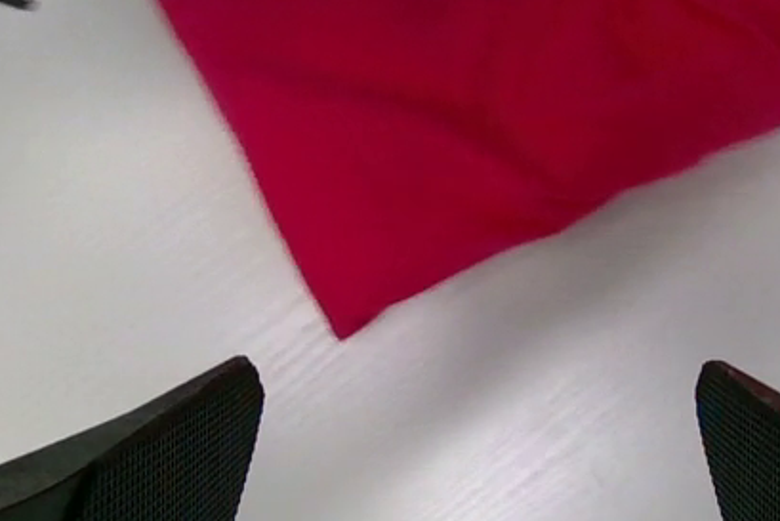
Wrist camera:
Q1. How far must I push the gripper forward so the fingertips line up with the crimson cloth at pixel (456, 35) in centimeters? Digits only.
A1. 14.5

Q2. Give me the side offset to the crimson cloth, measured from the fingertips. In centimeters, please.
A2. left 0.8

